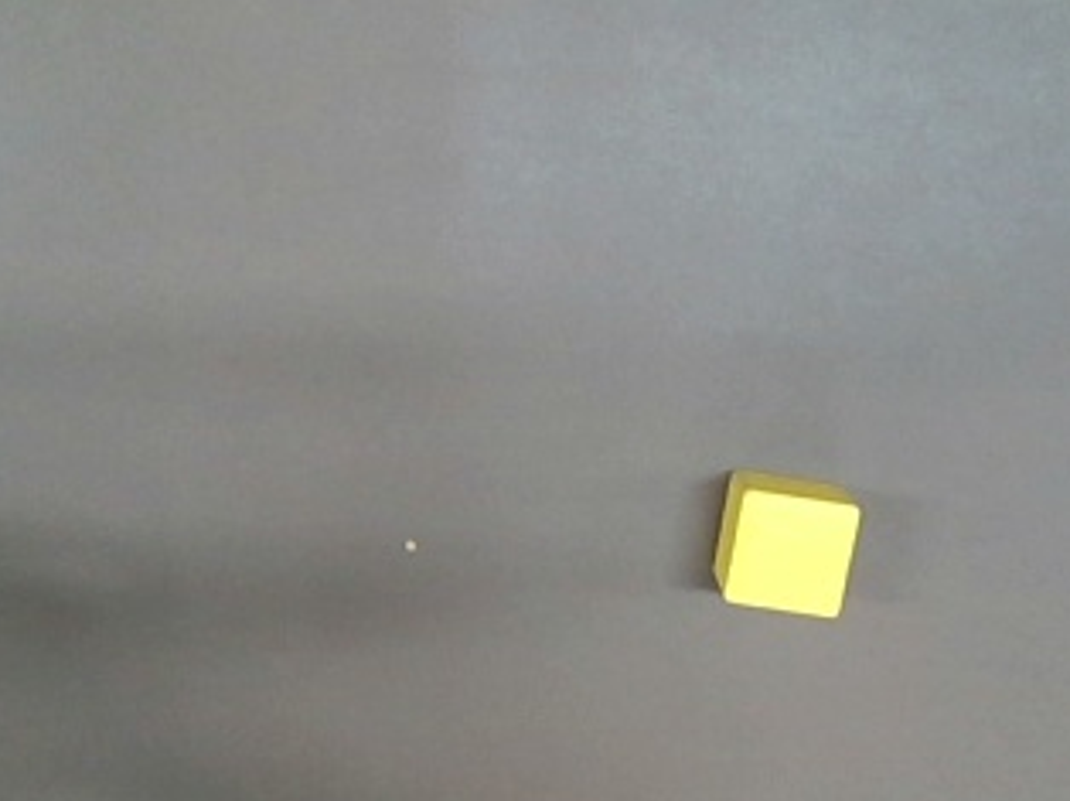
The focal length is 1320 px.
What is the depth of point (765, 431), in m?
0.590
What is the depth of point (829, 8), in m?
0.546
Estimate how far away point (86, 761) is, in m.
0.631
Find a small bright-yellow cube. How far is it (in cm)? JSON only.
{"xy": [788, 536], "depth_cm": 55.8}
